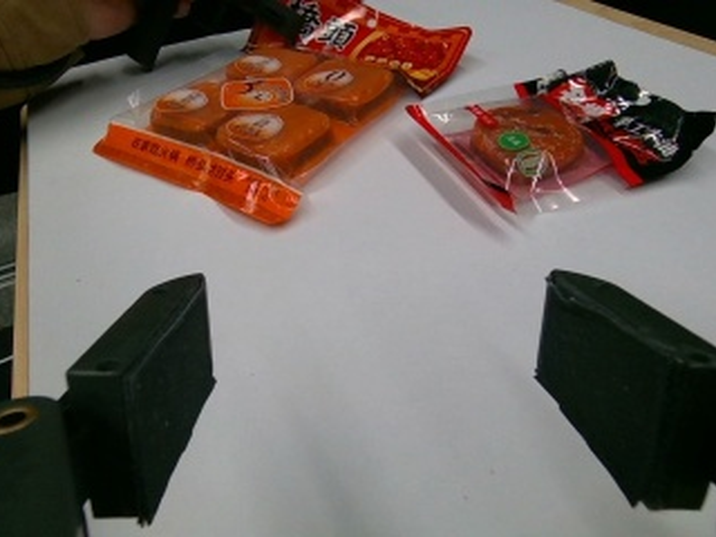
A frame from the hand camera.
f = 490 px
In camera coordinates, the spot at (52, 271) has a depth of 25.3 cm.
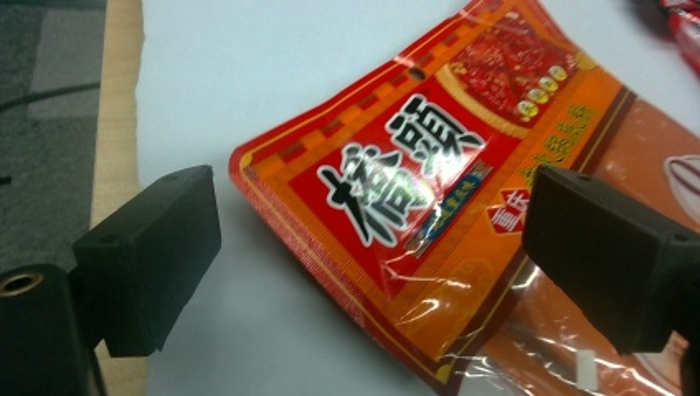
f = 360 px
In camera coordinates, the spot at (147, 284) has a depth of 6.5 cm.
